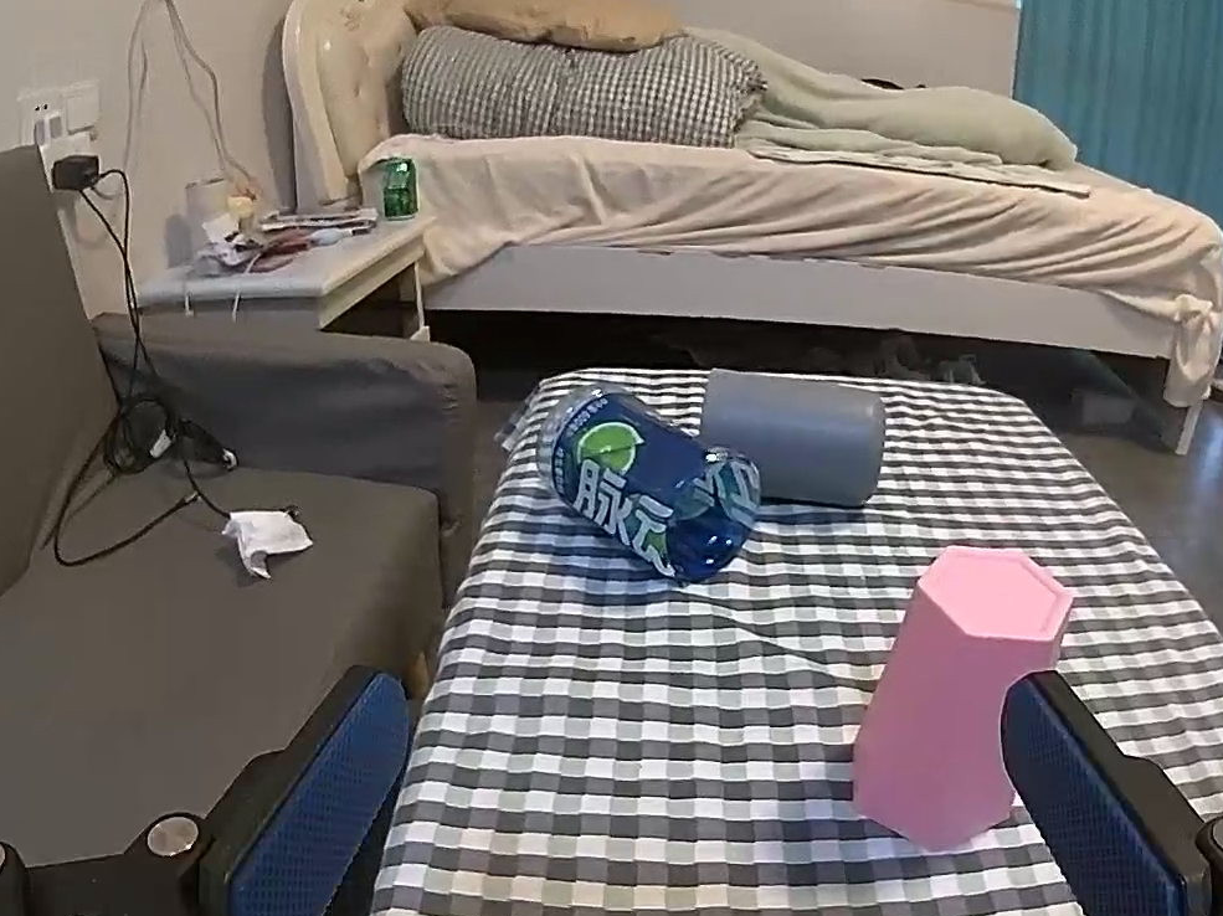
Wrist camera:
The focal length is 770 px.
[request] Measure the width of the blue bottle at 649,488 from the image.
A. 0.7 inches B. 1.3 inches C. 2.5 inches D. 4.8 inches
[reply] C
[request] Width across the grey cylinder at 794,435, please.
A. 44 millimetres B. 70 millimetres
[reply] B
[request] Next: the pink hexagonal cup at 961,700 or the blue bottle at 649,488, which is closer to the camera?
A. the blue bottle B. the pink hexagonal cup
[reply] B
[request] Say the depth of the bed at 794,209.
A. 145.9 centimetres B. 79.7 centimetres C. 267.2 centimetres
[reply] A
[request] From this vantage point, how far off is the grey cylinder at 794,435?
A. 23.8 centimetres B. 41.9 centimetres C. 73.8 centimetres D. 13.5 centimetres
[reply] B
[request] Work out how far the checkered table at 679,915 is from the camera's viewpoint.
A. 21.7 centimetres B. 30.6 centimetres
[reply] A
